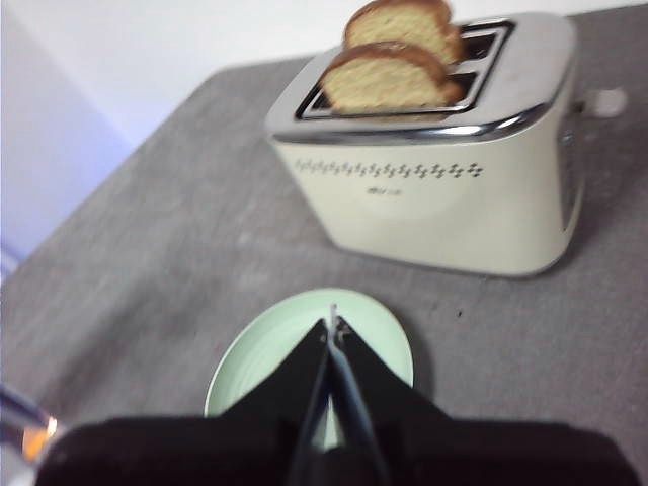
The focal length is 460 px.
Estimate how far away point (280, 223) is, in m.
0.605
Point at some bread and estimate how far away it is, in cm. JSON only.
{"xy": [417, 22], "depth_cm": 35.6}
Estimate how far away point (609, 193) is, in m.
0.442
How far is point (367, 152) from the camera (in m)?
0.353
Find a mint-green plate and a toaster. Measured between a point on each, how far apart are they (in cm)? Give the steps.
Mint-green plate: pixel (270, 336), depth ≈ 46.2 cm
Toaster: pixel (467, 186), depth ≈ 33.8 cm
Offset in the image plane ≈ 21.2 cm
Depth offset = 46.2 - 33.8 = 12.4 cm
Distance = sqrt(offset in the image plane^2 + depth offset^2) = sqrt(21.2^2 + 12.4^2) = 24.6 cm
